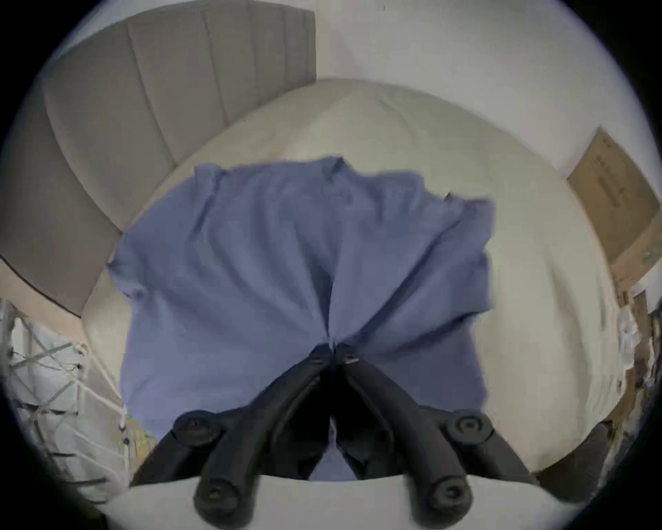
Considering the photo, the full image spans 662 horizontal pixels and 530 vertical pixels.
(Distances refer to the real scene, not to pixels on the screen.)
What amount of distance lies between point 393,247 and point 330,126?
1.156ft

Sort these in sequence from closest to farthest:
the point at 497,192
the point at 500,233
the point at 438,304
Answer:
1. the point at 438,304
2. the point at 500,233
3. the point at 497,192

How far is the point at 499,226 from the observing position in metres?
0.242

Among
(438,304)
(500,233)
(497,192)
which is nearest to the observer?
(438,304)

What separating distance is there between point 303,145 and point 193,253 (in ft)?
0.858

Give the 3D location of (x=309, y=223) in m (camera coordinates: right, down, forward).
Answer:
(-0.022, -0.044, 0.197)

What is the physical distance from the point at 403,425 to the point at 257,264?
170 millimetres

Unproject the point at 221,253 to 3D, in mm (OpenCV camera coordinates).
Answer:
(-117, -14, 187)

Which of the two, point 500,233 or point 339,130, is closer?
point 500,233

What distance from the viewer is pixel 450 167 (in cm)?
31.5

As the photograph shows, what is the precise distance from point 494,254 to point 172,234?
43.0 centimetres

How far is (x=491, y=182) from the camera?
1.049 ft

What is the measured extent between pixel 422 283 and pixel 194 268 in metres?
0.237

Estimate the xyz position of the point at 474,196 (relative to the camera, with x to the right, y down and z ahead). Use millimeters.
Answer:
(254, -123, 273)

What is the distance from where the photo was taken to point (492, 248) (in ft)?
0.711

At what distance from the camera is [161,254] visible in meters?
0.184

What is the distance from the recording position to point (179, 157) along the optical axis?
255mm

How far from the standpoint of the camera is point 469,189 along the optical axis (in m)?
0.284

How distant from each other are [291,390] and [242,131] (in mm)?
502

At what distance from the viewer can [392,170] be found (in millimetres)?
281

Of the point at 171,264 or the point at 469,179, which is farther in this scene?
the point at 469,179

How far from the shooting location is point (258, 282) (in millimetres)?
173

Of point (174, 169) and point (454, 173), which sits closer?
point (174, 169)
